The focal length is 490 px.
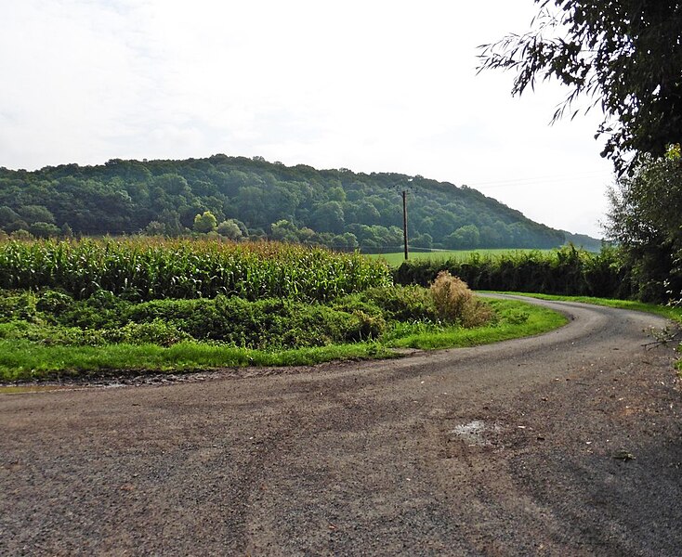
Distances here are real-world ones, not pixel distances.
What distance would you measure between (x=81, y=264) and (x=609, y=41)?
44.3 ft

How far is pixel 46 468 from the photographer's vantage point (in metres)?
3.99

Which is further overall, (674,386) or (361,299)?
(361,299)

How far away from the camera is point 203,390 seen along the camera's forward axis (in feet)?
22.1

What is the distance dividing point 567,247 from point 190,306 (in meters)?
30.7

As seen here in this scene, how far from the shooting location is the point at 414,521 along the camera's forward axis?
330 centimetres

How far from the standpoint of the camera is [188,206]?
43688mm

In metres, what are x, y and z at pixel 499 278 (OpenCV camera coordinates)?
(12.85, -0.04, 40.16)

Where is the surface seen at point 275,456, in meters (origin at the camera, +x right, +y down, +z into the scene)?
(-0.57, 1.56, 4.34)

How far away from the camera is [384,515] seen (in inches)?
133

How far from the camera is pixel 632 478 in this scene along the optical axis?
4059 millimetres

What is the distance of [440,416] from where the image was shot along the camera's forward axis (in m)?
5.64

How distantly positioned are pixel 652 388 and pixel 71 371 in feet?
28.1

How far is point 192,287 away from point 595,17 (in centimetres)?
1171

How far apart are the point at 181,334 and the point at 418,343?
510cm

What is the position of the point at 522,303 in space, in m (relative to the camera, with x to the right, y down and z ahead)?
(8.42, 1.14, 22.95)

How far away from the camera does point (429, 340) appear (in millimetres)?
11328

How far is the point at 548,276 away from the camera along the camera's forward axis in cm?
3594

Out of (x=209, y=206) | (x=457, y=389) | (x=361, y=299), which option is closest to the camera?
(x=457, y=389)

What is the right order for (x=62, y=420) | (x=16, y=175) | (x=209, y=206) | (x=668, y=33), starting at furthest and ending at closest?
(x=209, y=206) → (x=16, y=175) → (x=62, y=420) → (x=668, y=33)

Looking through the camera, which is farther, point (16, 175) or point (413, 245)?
point (413, 245)

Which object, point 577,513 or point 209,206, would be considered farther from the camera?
point 209,206

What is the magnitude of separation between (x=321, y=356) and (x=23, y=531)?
644 centimetres
